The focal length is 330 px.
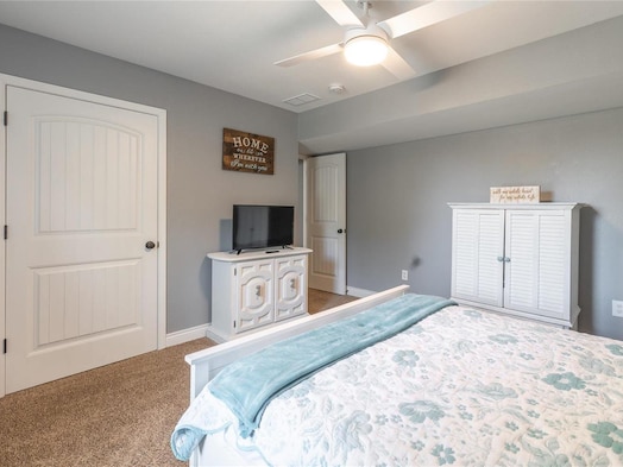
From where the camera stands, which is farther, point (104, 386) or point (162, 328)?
point (162, 328)

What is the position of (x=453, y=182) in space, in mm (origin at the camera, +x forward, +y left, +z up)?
(3492, -1551, 555)

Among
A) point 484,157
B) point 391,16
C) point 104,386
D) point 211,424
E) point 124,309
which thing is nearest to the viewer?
point 211,424

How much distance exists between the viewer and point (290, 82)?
3023mm

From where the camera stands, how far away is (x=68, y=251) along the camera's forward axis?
2502 mm

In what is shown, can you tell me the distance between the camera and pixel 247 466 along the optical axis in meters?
1.05

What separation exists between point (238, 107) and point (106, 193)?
1461mm

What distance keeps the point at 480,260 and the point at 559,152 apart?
1.19 m

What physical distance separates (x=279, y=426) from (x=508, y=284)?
8.13ft

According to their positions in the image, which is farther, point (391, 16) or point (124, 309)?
point (124, 309)

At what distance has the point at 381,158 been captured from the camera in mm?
4182

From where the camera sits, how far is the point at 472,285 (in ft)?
9.58

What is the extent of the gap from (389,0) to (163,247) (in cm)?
247

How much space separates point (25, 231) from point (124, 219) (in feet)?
1.89

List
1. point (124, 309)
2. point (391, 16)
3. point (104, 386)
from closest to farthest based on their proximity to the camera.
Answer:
point (391, 16) < point (104, 386) < point (124, 309)

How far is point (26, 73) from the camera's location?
7.69 ft

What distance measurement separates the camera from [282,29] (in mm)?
2174

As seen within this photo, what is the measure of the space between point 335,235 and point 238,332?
7.07 ft

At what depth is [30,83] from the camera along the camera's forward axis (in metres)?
2.35

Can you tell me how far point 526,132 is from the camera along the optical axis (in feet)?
9.75

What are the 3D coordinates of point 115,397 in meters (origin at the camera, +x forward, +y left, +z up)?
(2.19, 1.21, -1.03)

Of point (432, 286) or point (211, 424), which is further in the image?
point (432, 286)

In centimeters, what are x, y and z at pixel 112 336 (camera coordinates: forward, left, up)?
(270, 152, -80)
